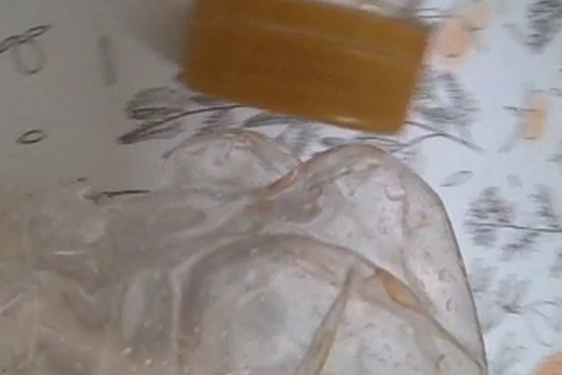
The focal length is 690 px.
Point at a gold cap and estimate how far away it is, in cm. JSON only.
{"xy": [298, 53], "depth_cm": 10.0}
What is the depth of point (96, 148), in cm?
12.4
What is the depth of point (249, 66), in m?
0.103
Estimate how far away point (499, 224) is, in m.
0.203
